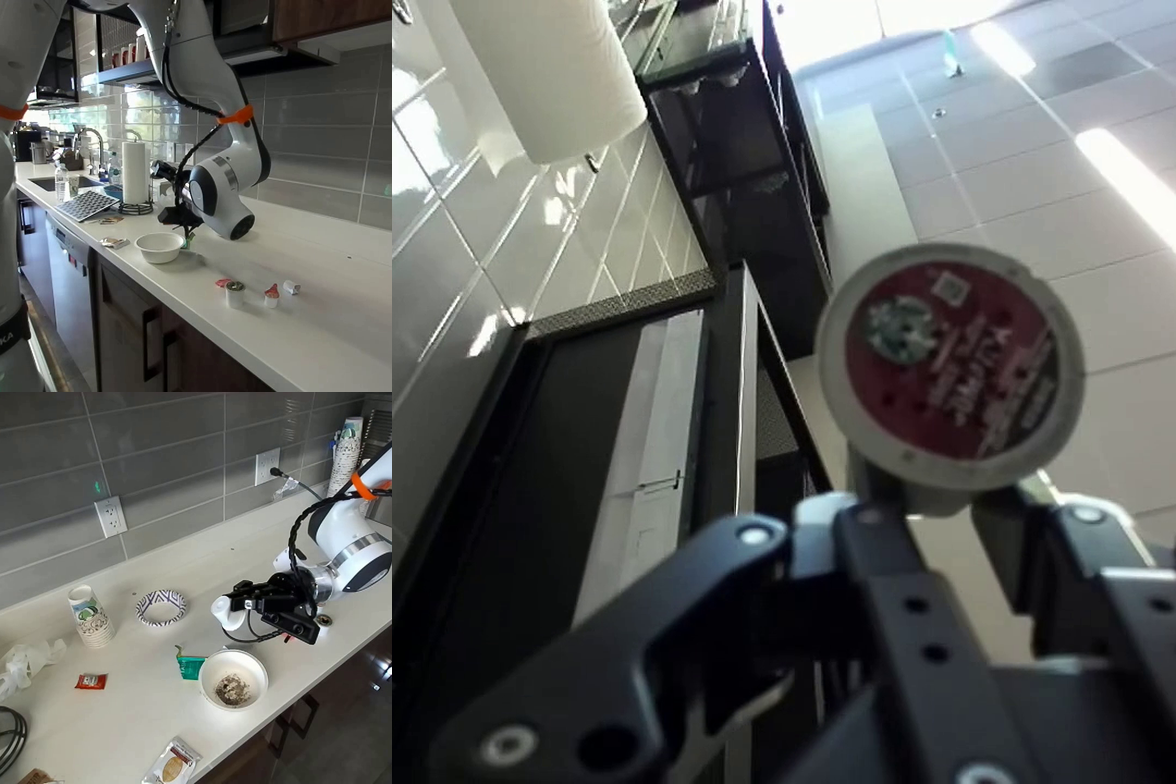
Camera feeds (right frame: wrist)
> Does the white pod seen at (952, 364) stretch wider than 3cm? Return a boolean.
true
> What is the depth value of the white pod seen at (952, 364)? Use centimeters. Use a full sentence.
Looking through the camera, the white pod seen at (952, 364) is about 13.7cm away.
